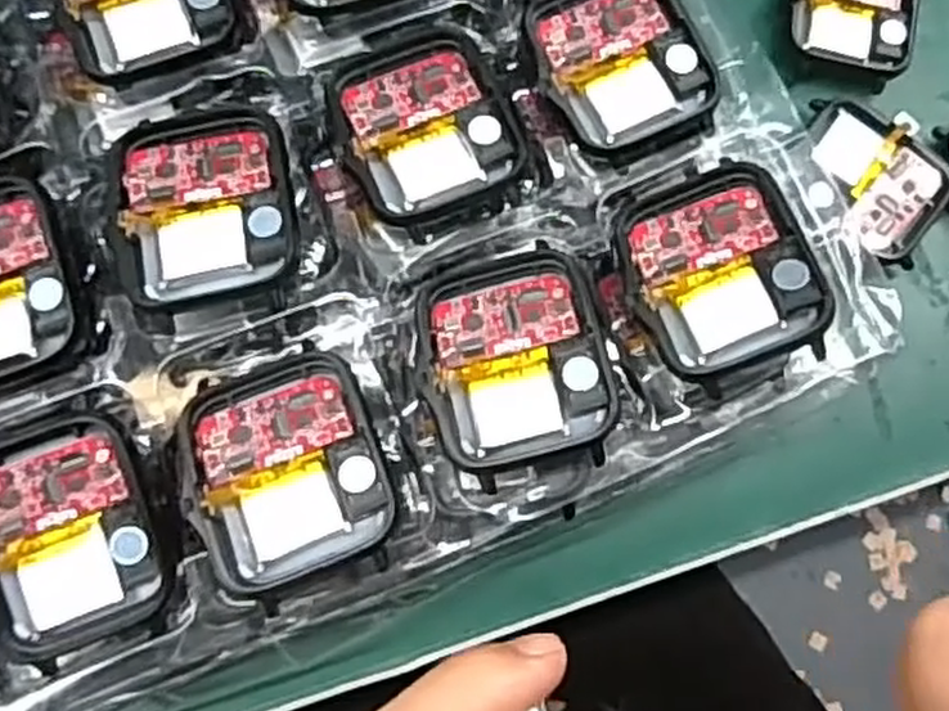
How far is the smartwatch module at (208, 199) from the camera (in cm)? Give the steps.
Endpoints: (212, 120), (212, 299)
Physical size ≈ 3.9 cm
Apparent size = 299 - 120 = 179 px
Focal length ≈ 930 px
Depth = focal length * physical size / apparent size = 930 * 3.9 / 179 = 20.3 cm
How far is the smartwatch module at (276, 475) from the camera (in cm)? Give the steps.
Endpoints: (241, 383), (318, 573)
Physical size ≈ 4.1 cm
Apparent size = sqrt((318 - 241)^2 + (573 - 383)^2) = 205 px
Depth = focal length * physical size / apparent size = 930 * 4.1 / 205 = 18.6 cm
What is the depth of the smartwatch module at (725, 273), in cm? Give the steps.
Endpoints: (685, 186), (757, 367)
Physical size ≈ 4.1 cm
Apparent size = sqrt((757 - 685)^2 + (367 - 186)^2) = 195 px
Depth = focal length * physical size / apparent size = 930 * 4.1 / 195 = 19.6 cm
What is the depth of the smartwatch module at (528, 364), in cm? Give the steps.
Endpoints: (482, 263), (530, 466)
Physical size ≈ 4.3 cm
Apparent size = sqrt((530 - 482)^2 + (466 - 263)^2) = 209 px
Depth = focal length * physical size / apparent size = 930 * 4.3 / 209 = 19.1 cm
